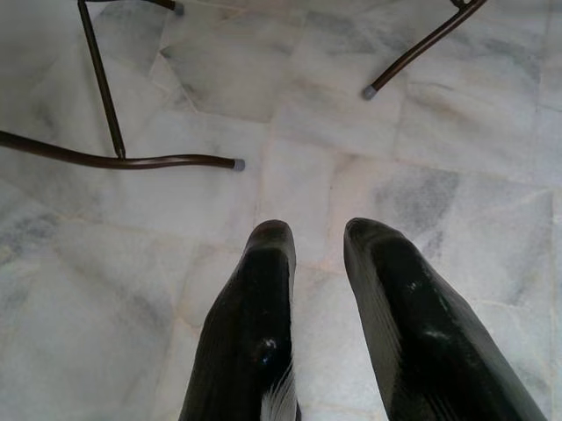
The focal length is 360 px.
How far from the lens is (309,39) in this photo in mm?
885

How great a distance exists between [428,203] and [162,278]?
22.32 inches

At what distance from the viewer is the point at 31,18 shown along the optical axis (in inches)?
36.80

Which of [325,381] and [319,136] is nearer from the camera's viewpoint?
[325,381]

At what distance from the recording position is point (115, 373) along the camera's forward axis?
0.660 meters

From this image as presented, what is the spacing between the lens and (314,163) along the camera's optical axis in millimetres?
782

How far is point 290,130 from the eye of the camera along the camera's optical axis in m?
0.813

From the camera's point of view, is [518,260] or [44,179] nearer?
[518,260]

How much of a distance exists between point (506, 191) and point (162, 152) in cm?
75.7

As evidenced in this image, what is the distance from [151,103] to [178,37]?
0.654 ft

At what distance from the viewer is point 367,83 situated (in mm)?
841

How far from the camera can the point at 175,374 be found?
2.147 feet

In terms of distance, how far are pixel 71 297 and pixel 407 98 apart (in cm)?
84.8

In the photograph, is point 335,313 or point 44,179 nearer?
point 335,313

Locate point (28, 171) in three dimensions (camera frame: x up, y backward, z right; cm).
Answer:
(8.4, -82.7, -59.7)

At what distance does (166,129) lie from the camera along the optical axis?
2.727 ft

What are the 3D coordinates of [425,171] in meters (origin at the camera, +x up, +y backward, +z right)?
(0.077, -0.763, 0.308)
